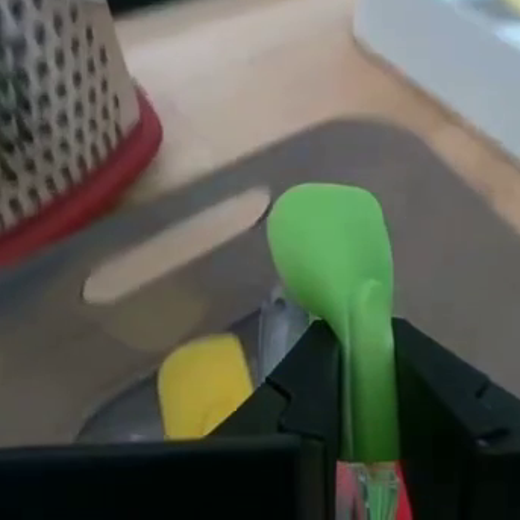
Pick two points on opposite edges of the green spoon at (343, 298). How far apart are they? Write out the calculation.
Real size: about 5.6 cm
Edge pixels: (315, 184), (384, 461)
Size in pixels = sqrt((384 - 315)^2 + (461 - 184)^2) = 285 px
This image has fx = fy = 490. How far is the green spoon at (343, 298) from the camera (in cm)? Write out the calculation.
Depth = focal length * real size / size in pixels = 490 * 5.6 / 285 = 9.6 cm
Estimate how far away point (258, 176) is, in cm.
22.7
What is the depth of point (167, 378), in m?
0.163
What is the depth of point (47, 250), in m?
0.178
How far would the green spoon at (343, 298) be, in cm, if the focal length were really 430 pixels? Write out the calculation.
Depth = focal length * real size / size in pixels = 430 * 5.6 / 285 = 8.4 cm
